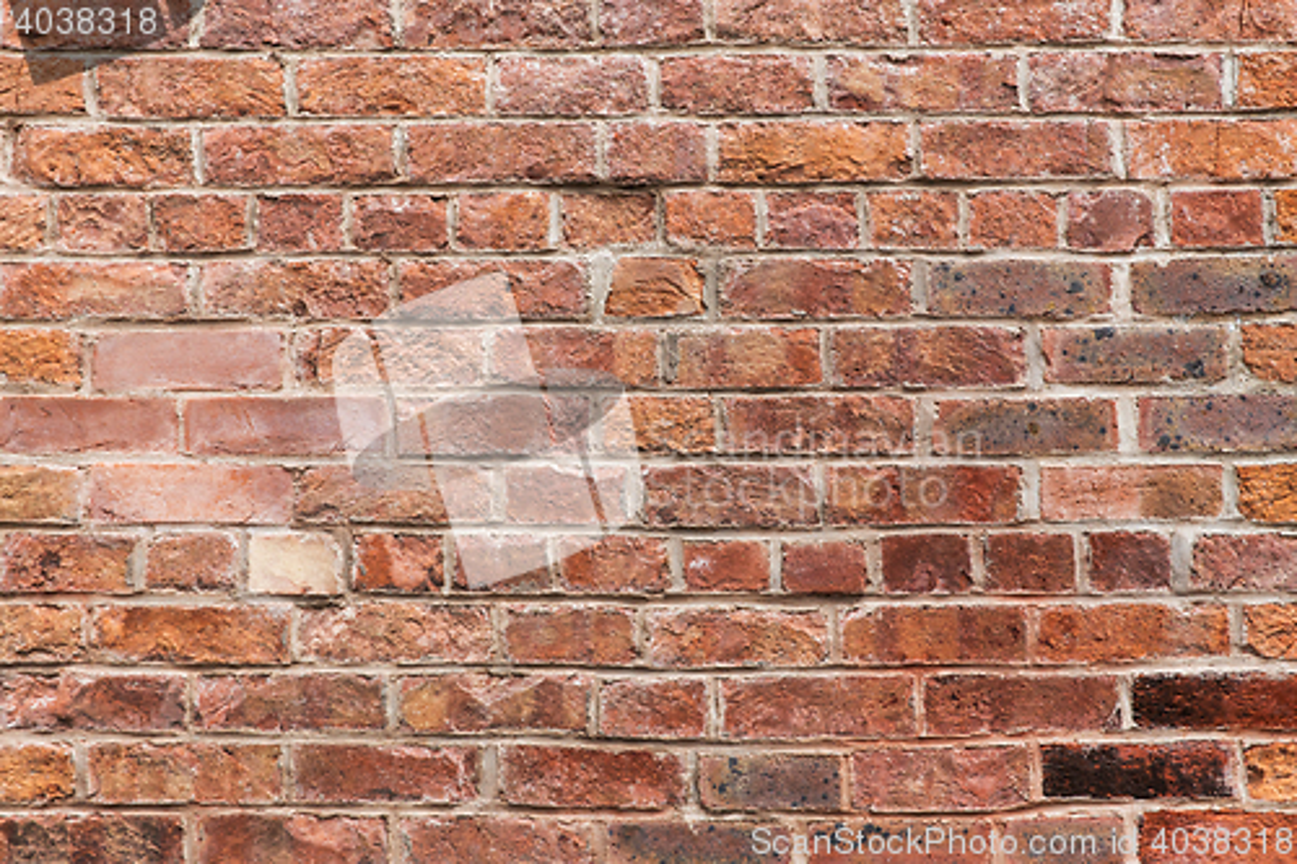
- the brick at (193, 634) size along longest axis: 8 inches
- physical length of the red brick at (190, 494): 9 inches
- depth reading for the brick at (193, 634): 41 inches
